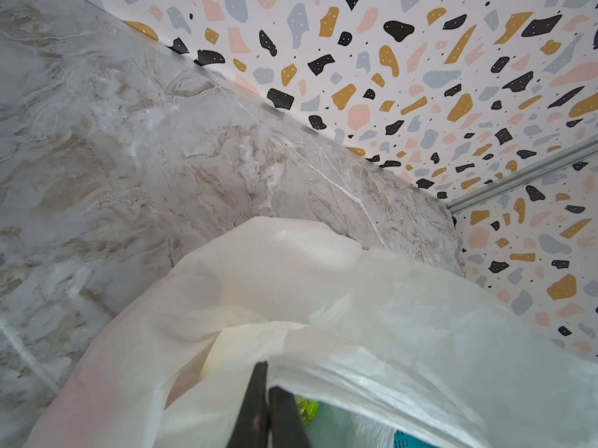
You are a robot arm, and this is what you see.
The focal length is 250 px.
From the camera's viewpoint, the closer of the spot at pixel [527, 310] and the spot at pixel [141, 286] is the spot at pixel [141, 286].
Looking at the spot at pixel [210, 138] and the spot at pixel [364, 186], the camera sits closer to the spot at pixel [210, 138].
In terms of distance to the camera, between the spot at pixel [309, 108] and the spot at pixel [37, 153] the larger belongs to the spot at pixel [309, 108].
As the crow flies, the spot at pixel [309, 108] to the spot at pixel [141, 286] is 46.2 cm.
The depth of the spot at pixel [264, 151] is 45.1 cm.
